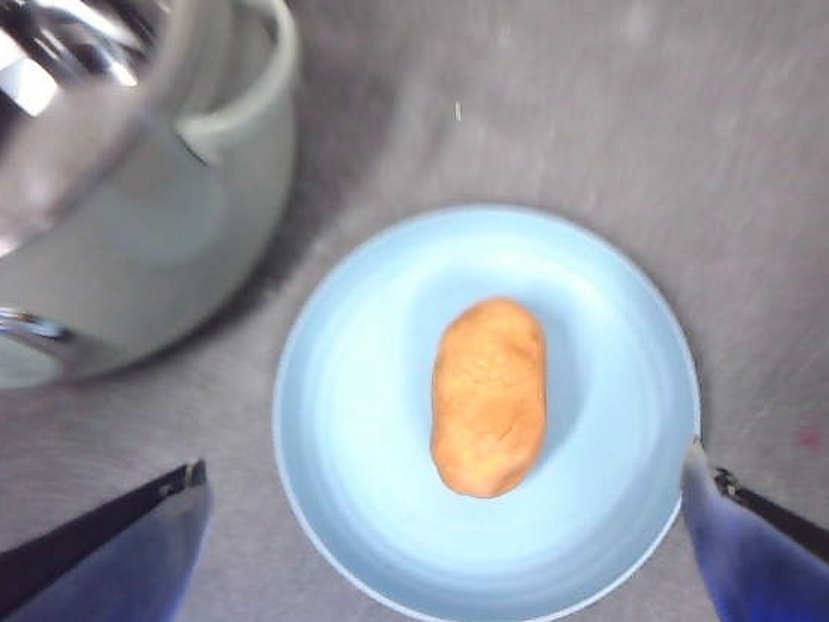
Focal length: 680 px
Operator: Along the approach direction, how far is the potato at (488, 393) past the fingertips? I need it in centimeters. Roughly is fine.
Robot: 14 cm
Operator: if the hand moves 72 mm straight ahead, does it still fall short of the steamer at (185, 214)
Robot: yes
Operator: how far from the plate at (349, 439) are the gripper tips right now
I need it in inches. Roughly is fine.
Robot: 8 in
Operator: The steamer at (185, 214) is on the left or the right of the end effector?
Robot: left
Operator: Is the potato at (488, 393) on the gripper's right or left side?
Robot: right
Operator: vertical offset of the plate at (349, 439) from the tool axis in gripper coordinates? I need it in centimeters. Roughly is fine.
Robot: down by 9 cm
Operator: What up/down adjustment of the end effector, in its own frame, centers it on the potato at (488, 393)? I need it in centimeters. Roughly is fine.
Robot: down by 5 cm
